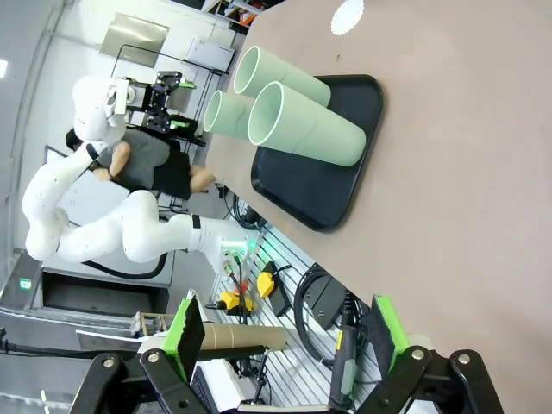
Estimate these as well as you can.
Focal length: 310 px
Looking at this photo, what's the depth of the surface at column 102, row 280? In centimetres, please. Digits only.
365.9
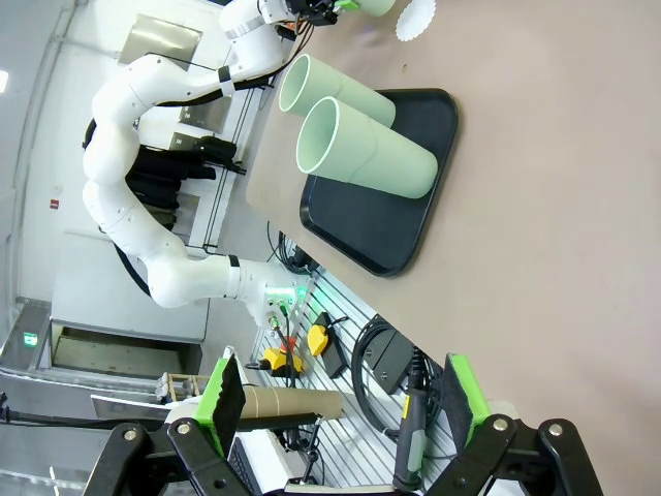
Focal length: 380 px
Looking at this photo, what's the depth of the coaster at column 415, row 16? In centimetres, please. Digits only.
49.3
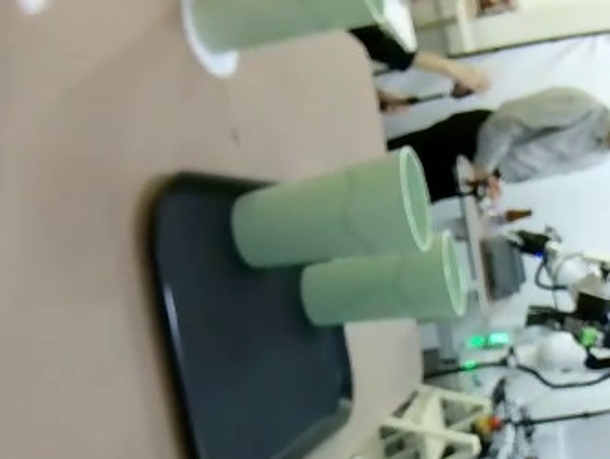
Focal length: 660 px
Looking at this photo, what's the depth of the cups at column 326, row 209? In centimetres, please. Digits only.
54.5
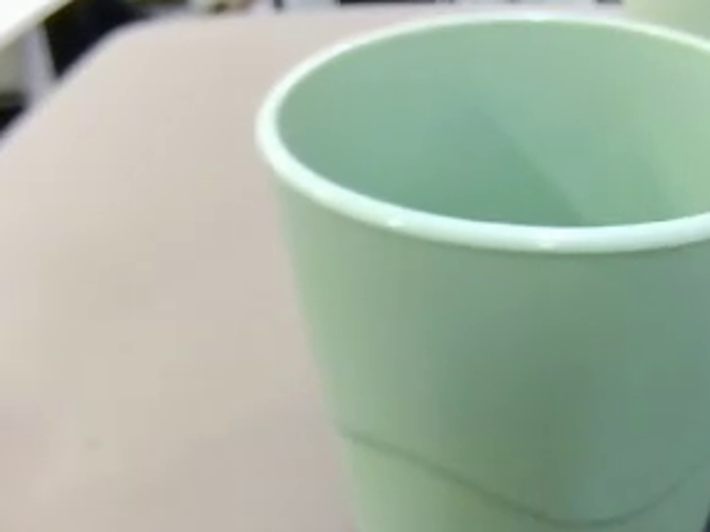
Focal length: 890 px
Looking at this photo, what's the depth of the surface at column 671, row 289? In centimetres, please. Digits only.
10.4
